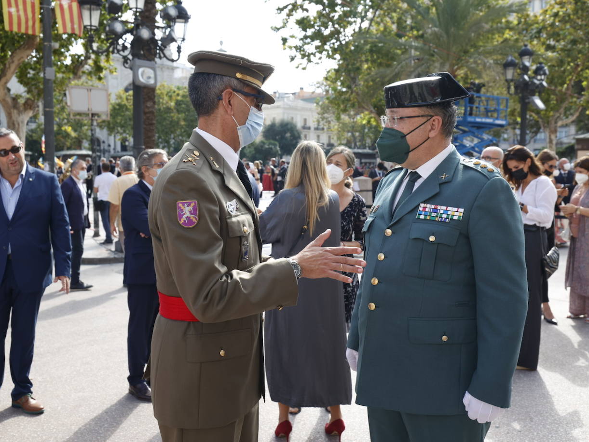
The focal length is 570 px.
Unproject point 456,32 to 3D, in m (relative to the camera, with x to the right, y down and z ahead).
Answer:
(5.70, -6.64, 19.95)

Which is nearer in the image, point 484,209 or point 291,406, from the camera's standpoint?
point 484,209

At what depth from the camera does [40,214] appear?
4367mm

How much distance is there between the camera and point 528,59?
15.5 meters

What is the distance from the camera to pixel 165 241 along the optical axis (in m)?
2.04

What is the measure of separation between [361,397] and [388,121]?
3.93 ft

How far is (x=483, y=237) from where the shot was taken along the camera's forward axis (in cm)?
211

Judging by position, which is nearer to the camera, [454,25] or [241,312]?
[241,312]

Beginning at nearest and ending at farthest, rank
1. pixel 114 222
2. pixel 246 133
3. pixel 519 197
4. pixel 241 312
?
pixel 241 312, pixel 246 133, pixel 519 197, pixel 114 222

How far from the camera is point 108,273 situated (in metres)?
9.73

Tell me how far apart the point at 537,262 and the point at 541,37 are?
77.0ft

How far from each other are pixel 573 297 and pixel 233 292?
20.1 feet

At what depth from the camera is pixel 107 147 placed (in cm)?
7832

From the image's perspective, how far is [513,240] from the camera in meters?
2.12

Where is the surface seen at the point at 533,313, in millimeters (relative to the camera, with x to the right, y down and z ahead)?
(2107, 814, 4991)

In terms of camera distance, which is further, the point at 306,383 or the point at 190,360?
the point at 306,383

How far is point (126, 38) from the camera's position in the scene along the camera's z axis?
10.6 meters

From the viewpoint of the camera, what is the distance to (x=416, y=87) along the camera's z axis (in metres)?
2.36

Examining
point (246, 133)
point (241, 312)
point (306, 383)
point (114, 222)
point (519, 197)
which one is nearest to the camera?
point (241, 312)

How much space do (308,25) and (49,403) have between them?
21.3 metres

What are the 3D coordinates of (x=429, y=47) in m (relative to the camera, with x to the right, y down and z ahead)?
(4.90, -6.31, 20.66)

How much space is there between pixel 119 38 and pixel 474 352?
388 inches

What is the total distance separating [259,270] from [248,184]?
587 mm
